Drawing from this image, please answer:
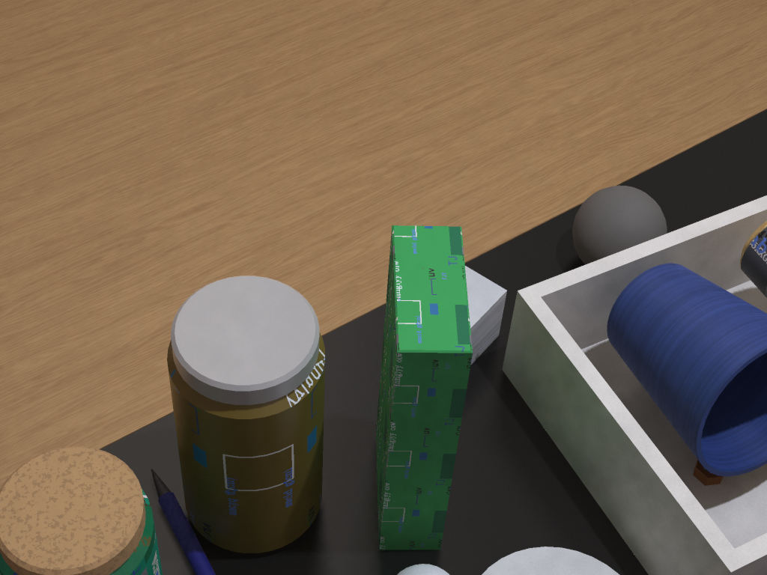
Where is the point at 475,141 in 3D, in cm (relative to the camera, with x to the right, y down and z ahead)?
(14.1, -22.4, 201.3)

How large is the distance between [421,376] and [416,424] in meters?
0.04

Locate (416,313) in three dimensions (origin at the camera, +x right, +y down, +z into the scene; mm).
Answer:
(15, 12, 602)

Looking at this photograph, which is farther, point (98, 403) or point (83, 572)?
point (98, 403)

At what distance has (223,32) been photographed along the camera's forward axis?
2155 mm

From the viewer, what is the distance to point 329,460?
2.492 ft

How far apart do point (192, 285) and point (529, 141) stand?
1.900 feet

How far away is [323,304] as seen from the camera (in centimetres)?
178.7

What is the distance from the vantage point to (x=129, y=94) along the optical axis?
80.52 inches

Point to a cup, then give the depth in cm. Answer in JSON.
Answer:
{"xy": [696, 361], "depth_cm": 69.0}

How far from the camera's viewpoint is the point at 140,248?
1838 mm

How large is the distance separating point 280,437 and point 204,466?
4.9 cm

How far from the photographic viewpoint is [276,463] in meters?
0.65

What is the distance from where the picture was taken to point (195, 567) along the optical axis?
2.302 ft

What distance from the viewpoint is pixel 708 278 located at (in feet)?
2.73

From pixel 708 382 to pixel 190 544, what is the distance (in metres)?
0.29

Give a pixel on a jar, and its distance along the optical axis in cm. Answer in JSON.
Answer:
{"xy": [249, 412], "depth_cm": 61.5}

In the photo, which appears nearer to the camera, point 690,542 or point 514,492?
point 690,542

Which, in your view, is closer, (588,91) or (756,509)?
(756,509)
